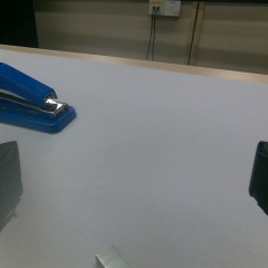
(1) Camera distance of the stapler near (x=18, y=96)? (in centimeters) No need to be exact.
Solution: 27 cm
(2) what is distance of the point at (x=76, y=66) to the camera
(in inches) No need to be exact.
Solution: 17 in
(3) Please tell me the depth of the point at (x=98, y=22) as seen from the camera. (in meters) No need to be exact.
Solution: 1.49 m
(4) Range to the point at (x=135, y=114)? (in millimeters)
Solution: 298 mm
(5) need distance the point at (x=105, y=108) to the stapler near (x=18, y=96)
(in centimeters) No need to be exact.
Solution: 10 cm
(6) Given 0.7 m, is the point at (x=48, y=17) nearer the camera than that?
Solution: No
